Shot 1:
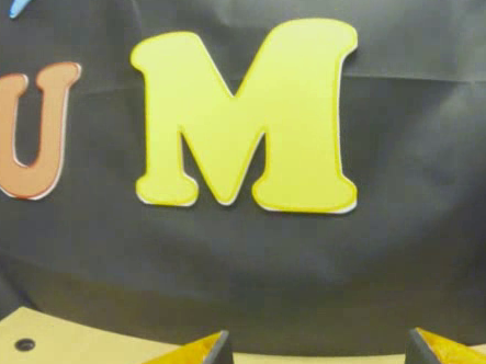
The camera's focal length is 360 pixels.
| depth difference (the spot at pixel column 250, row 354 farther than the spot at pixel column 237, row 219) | 0.096m |
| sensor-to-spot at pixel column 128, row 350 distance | 0.636m |
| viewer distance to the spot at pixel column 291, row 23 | 0.480m |
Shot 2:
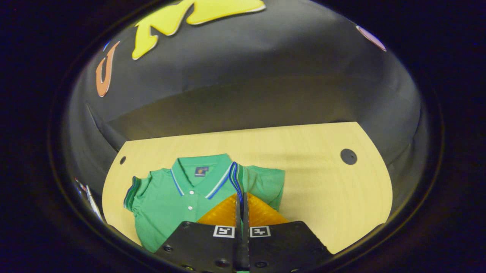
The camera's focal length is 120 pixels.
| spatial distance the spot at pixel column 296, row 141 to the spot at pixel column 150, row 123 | 0.473m |
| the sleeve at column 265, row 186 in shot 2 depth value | 0.223m |
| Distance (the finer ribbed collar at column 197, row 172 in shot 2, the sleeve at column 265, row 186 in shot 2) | 0.168m |
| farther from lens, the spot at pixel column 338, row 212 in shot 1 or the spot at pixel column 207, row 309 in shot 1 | the spot at pixel column 207, row 309 in shot 1 |
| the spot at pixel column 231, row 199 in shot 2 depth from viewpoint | 0.122m |
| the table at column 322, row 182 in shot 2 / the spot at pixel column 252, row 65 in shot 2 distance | 0.303m |
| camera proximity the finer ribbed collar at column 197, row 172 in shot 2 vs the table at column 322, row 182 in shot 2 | the table |
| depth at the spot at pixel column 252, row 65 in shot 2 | 0.182m |
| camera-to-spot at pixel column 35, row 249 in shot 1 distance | 0.642m |
